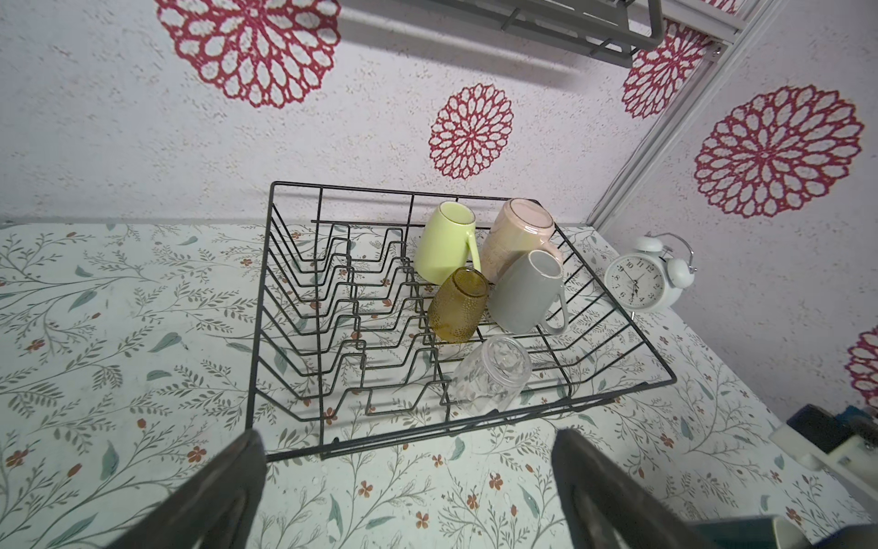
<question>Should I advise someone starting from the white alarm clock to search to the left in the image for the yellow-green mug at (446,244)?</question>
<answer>Yes</answer>
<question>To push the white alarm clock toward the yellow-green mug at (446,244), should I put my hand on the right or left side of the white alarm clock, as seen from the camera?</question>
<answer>Right</answer>
